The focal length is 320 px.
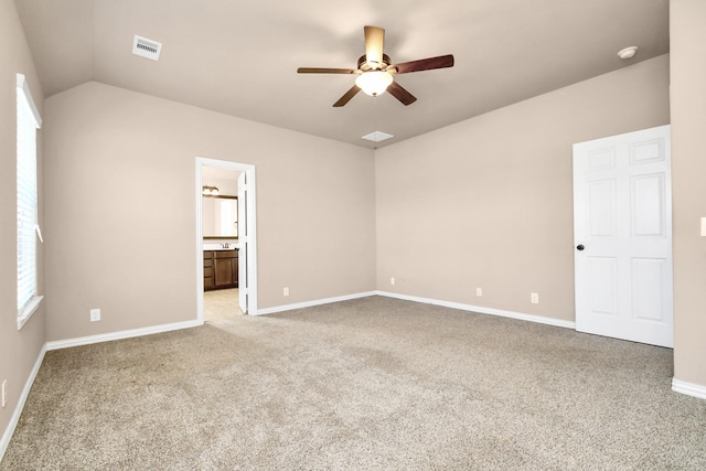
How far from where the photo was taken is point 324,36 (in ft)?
8.77

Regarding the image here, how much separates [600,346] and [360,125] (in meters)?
3.88

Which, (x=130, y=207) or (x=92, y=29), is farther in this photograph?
(x=130, y=207)

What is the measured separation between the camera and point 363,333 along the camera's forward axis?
3629mm

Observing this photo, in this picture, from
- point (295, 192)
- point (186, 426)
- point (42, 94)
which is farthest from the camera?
point (295, 192)

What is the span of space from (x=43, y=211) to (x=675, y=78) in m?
5.29

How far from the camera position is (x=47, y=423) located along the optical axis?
1898 mm

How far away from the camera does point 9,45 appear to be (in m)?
1.94

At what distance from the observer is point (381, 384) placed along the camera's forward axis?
2373 millimetres

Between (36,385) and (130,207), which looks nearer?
(36,385)

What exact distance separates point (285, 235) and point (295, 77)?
89.2 inches

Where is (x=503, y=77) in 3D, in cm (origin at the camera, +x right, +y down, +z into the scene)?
(158, -166, 341)

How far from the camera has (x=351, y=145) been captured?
18.8 ft

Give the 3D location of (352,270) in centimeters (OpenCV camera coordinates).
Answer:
(-1, 62, 570)

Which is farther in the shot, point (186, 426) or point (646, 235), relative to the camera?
point (646, 235)

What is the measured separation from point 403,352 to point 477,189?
8.66 ft

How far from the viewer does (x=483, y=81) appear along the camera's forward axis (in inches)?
137

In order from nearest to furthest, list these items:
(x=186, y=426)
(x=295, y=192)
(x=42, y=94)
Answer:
(x=186, y=426) < (x=42, y=94) < (x=295, y=192)

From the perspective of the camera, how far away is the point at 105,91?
3467 millimetres

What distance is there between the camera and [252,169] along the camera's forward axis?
4547 millimetres

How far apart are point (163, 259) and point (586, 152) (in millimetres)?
4853

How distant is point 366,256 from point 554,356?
350 cm

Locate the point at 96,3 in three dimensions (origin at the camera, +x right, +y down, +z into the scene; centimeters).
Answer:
(-179, -161, 226)
